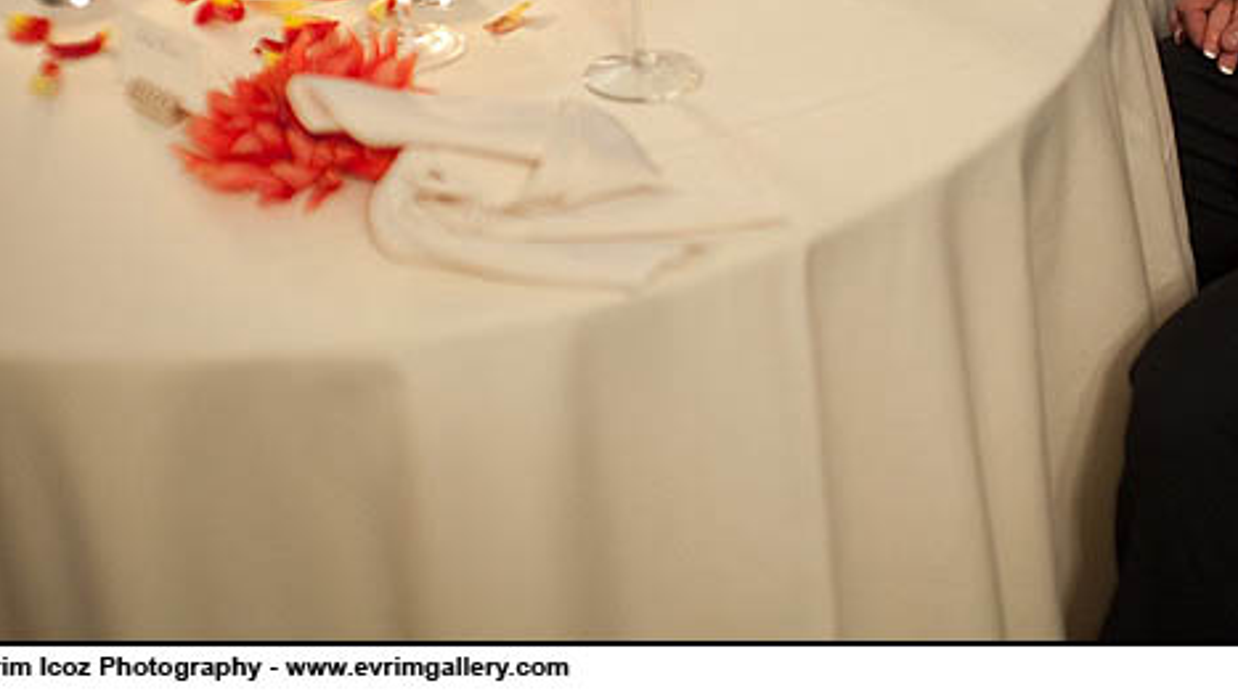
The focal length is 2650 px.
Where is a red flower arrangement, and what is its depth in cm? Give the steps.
Location: (277, 133)
Endpoints: (200, 178), (396, 49)
Size in pixels = √((396 − 200)² + (178 − 49)²) = 235 px
True size ≈ 15.2 cm
Distance = focal length × true size / size in pixels = 2650 × 15.2 / 235 = 171.4 cm
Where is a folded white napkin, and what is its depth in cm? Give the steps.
Location: (526, 186)
Endpoints: (292, 107), (775, 223)
Size in pixels = √((775 − 292)² + (223 − 107)²) = 497 px
True size ≈ 31.2 cm
Distance = focal length × true size / size in pixels = 2650 × 31.2 / 497 = 166.4 cm
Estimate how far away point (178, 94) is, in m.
1.793
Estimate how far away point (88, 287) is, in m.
1.617
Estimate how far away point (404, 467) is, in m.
1.624
